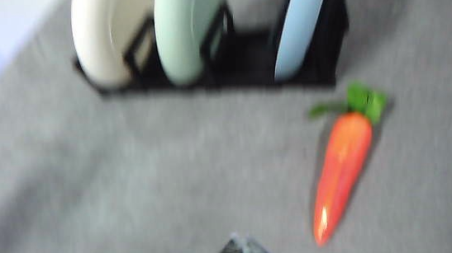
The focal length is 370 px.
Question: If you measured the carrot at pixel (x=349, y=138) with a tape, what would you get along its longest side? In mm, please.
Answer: 169

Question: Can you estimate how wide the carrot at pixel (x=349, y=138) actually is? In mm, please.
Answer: 36

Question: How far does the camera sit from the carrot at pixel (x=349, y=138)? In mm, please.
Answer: 375

